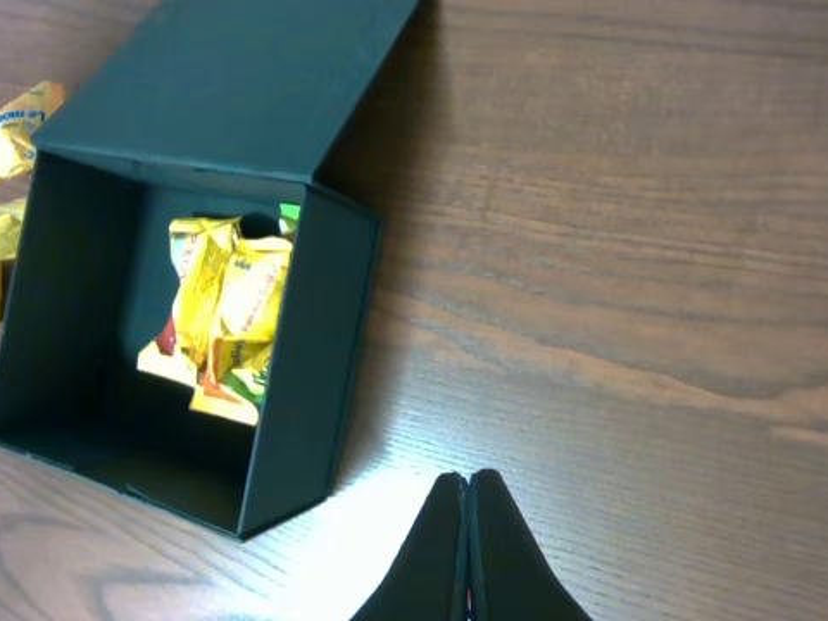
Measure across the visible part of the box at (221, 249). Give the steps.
Actual size ≈ 21.1 cm
Edge pixels: (26, 214), (371, 276)
Size in pixels = √((371 − 26)² + (276 − 214)²) = 351 px
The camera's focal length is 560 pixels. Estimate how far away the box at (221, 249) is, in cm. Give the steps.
Distance = focal length × actual size / size in pixels = 560 × 21.1 / 351 = 33.7 cm
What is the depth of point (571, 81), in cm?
32.3
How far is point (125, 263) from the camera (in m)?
0.40
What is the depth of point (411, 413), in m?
0.34
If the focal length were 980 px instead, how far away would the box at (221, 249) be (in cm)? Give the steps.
Distance = focal length × actual size / size in pixels = 980 × 21.1 / 351 = 58.9 cm
